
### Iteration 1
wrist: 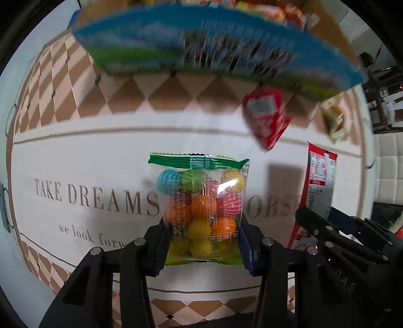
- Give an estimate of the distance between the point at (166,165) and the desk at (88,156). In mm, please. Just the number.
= 141
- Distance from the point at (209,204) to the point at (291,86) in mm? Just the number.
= 190

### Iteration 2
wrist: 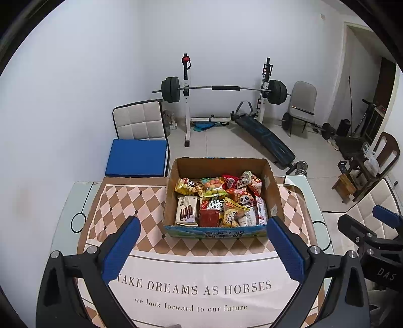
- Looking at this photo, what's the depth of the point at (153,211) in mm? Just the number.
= 512
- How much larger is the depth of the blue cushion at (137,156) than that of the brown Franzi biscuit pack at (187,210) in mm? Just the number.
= 517
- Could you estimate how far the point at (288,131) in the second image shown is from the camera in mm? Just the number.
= 2050
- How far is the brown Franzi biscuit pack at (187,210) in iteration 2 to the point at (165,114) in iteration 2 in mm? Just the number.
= 1748
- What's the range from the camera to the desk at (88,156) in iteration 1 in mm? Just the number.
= 160
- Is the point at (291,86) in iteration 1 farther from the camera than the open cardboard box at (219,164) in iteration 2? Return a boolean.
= false
